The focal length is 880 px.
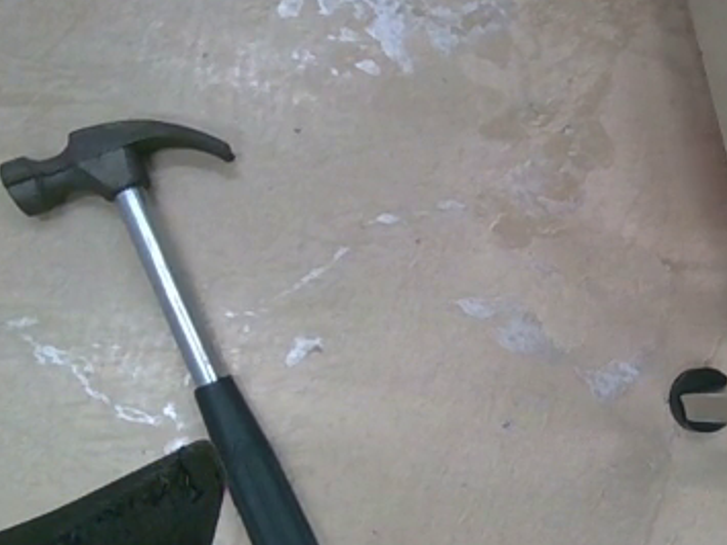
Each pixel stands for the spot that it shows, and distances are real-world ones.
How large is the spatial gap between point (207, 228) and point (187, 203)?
0.40 inches

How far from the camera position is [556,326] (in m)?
0.30

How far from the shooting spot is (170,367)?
29.6 centimetres

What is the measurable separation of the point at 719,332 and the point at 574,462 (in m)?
0.07

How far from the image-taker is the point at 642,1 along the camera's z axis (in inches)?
12.47

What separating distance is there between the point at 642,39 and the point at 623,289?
0.09m

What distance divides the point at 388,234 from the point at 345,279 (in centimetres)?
2.1

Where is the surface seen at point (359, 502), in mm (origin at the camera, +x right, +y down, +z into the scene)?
(0, 76, 293)

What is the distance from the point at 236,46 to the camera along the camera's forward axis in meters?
0.31

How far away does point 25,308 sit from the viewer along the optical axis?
0.975 feet

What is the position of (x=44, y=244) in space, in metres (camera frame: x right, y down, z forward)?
(-0.097, -0.008, 0.299)

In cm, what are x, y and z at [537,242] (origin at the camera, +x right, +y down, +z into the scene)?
(6.1, -1.0, 30.5)

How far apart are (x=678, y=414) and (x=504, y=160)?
11.0cm

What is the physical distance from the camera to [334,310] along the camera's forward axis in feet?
0.98

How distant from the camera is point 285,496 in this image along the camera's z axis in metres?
0.28

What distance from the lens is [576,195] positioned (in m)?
0.31

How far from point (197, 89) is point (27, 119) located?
52 mm

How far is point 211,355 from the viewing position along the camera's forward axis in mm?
289
